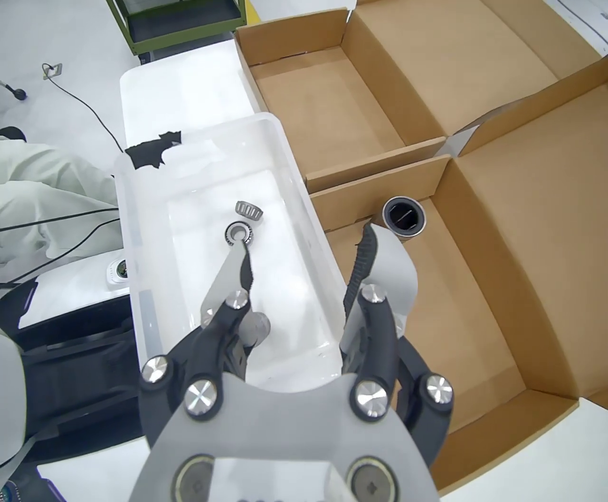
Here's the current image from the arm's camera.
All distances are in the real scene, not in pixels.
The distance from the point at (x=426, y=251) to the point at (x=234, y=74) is 46 cm.
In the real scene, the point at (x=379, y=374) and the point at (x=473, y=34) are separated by 51 cm, point to point.
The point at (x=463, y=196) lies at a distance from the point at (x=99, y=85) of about 180 cm.
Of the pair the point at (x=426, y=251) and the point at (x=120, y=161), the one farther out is the point at (x=426, y=251).
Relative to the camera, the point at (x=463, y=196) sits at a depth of 28 cm.
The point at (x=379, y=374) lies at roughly 6 cm from the camera.
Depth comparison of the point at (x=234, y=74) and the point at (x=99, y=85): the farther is the point at (x=99, y=85).
